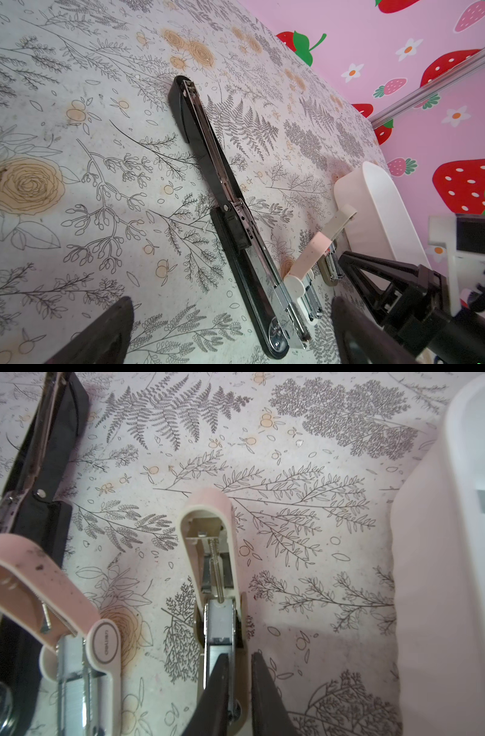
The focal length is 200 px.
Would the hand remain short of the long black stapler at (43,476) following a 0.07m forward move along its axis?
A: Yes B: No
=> A: Yes
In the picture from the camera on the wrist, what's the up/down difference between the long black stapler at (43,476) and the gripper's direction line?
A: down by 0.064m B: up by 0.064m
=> B: up by 0.064m
